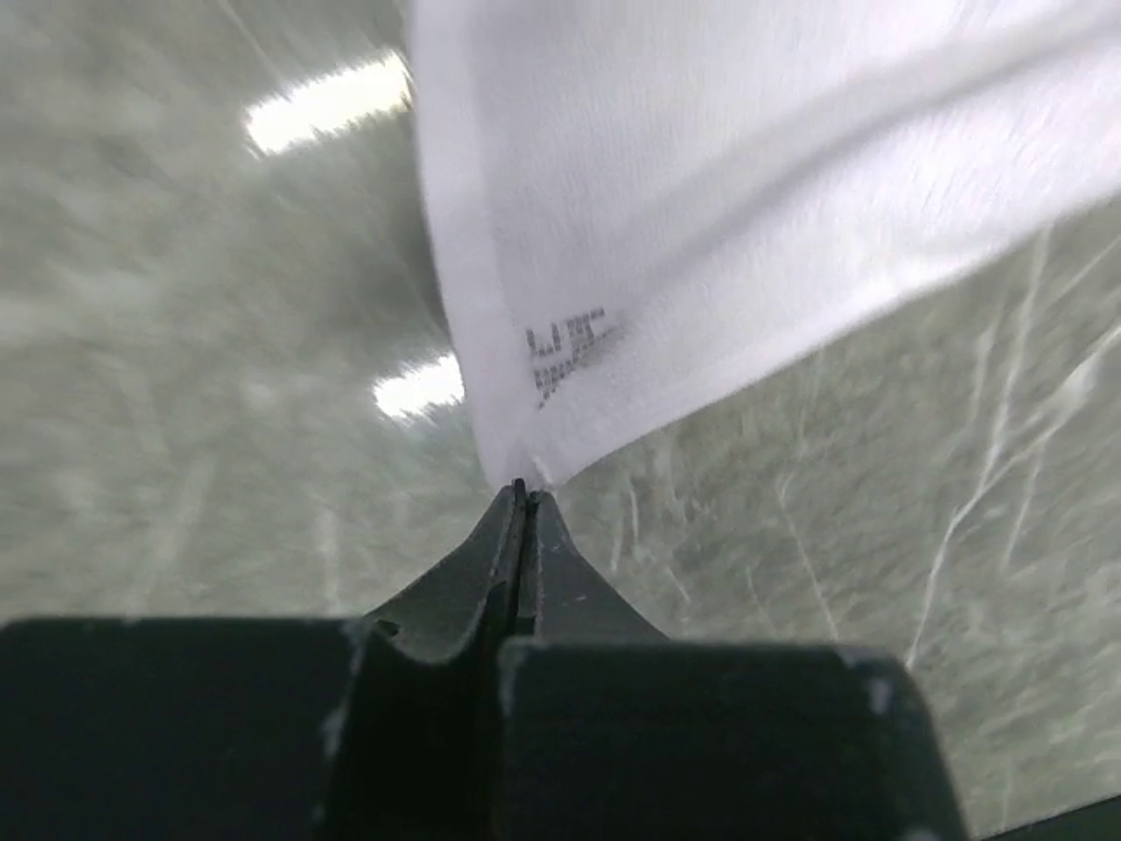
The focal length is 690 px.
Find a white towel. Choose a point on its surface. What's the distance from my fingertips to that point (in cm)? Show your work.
Where the fingertips would meet: pixel (530, 506), depth ~ 14.9 cm
White towel: pixel (678, 191), depth ~ 19.6 cm
Forward = object depth - fingertip depth = 19.6 - 14.9 = 4.7 cm
Right of the fingertips ~ 4.1 cm
Down from the fingertips ~ -8.5 cm
Distance = sqrt(forward**2 + right**2 + down**2) = sqrt(4.7**2 + 4.1**2 + (-8.5)**2) = 10.5 cm
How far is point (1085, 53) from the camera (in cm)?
18.6
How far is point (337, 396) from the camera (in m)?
0.21
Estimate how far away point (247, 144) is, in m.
0.18
